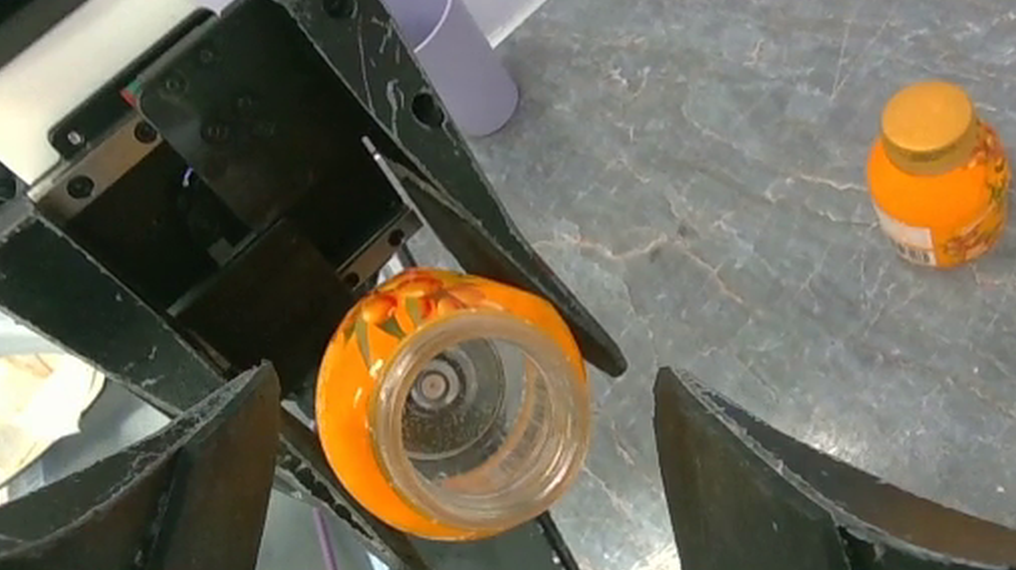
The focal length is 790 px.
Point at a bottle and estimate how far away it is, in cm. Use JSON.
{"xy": [938, 165], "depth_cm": 36.9}
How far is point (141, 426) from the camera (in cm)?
77.4
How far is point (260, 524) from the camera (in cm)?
13.4
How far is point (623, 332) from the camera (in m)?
0.539
